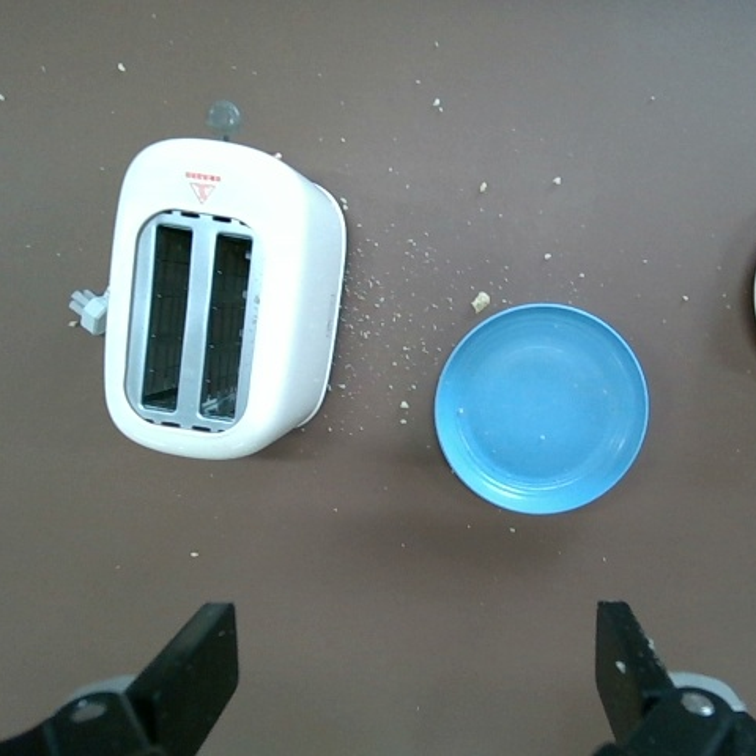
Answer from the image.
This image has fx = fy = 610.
1. I need to center on the blue plate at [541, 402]. Shift left or right?
To reach the blue plate, the hand has to go right.
2. What vertical jog, in the tool frame, puts the fingertips in line with the blue plate? Use meters.
On the wrist cam picture, the blue plate is away from where the fingers aim, vertically, by 0.008 meters up.
